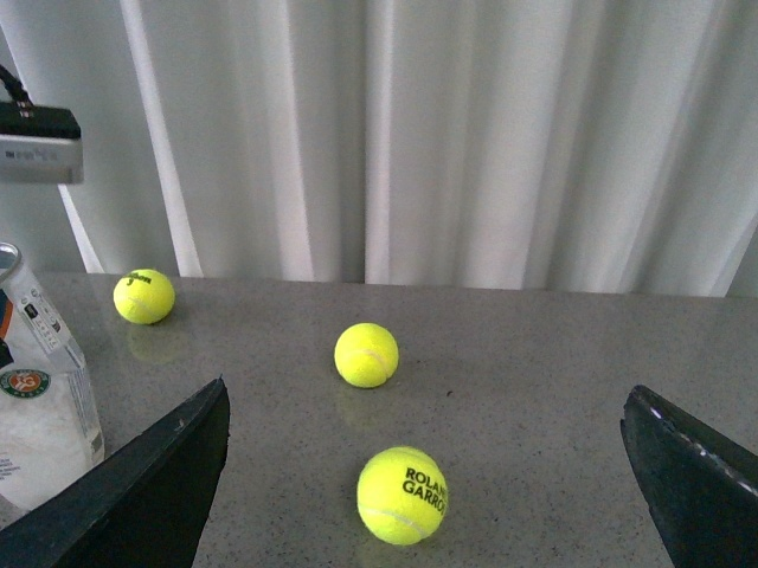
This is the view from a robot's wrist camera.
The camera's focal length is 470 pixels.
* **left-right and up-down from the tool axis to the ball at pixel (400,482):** 0.007 m to the right, 0.219 m down
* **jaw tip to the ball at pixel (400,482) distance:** 0.264 m
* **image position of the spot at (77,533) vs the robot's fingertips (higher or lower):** lower
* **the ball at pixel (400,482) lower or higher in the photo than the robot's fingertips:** lower
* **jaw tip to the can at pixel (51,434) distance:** 0.333 m
